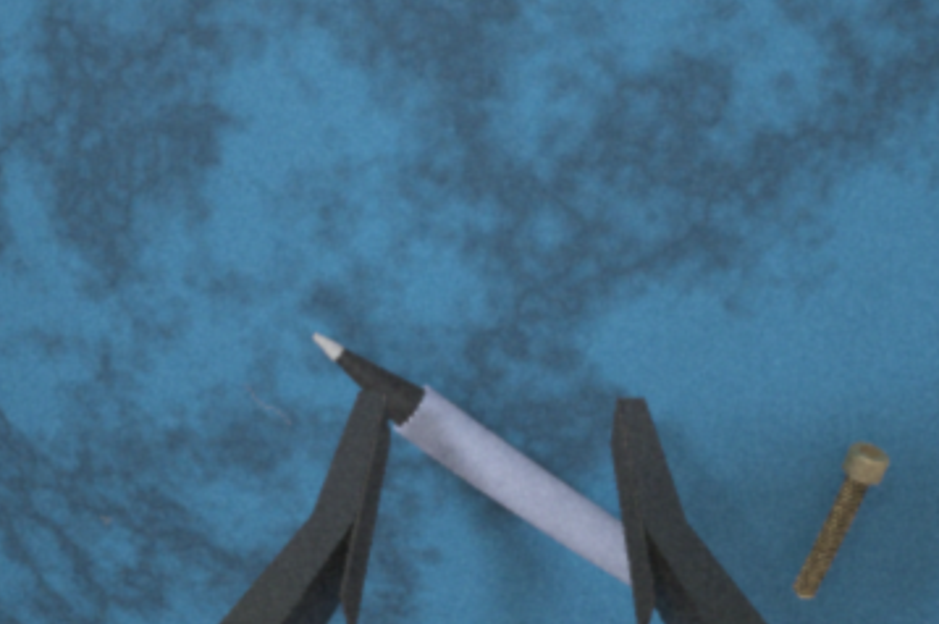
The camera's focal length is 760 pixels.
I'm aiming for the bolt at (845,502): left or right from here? right
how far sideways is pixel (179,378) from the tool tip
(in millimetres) left 66 mm
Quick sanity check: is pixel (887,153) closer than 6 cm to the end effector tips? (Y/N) N
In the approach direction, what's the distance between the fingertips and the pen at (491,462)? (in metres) 0.009 m
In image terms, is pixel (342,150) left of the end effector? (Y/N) Y
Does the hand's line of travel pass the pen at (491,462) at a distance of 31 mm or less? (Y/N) Y
